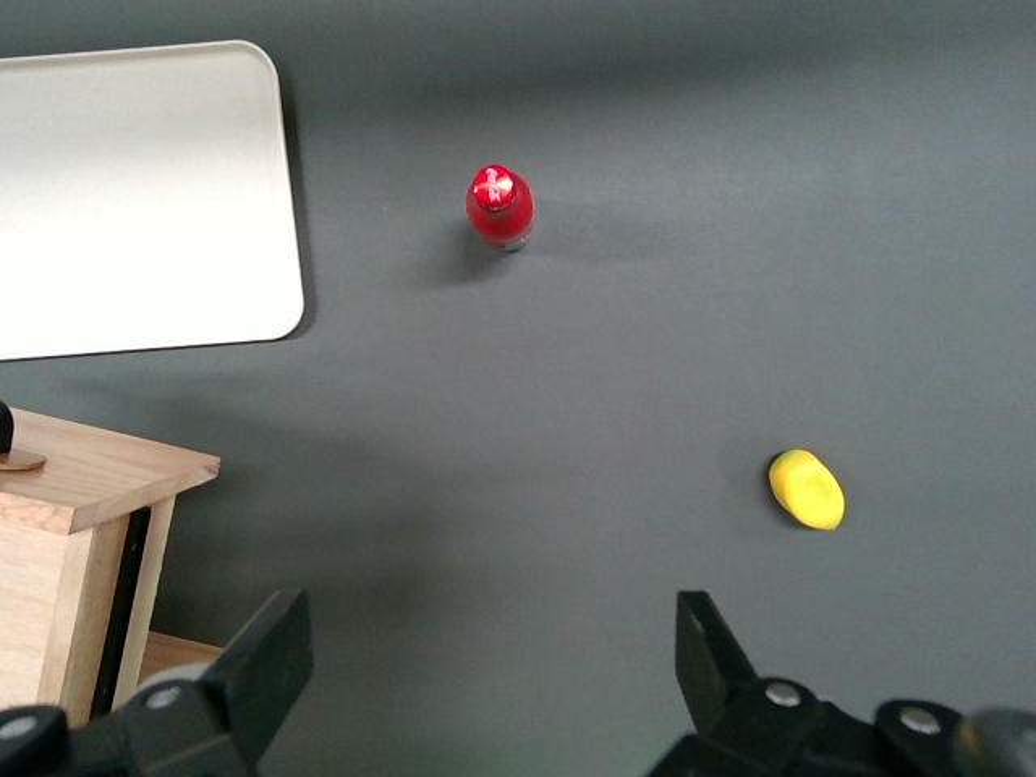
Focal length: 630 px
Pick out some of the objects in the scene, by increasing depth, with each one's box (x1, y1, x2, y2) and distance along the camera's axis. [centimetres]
1. wooden cabinet: [0, 410, 220, 725], 34.6 cm
2. red bottle: [466, 165, 534, 251], 40.3 cm
3. yellow lemon: [769, 448, 845, 529], 57.7 cm
4. white tray: [0, 40, 304, 359], 58.2 cm

